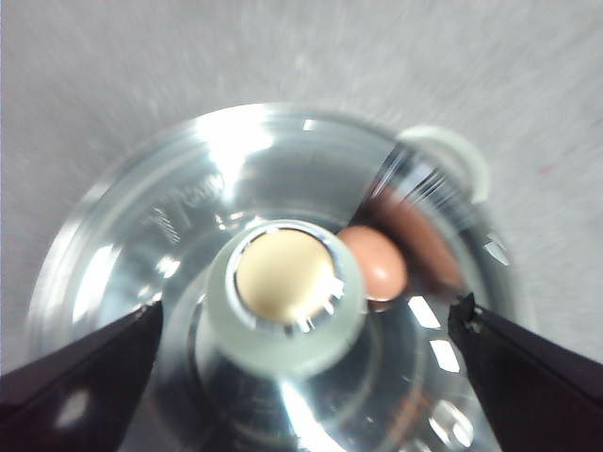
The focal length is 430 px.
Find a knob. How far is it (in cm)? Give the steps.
Pixel: (285, 281)
Edge pixels: (249, 311), (322, 245)
Size in the image = √((322 − 249)² + (311 − 245)²) = 98 px
True size ≈ 4.0 cm
Depth = focal length × true size / size in the image = 430 × 4.0 / 98 = 17.6 cm
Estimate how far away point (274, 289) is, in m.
0.173
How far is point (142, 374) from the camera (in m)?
0.116
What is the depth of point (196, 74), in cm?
44.1
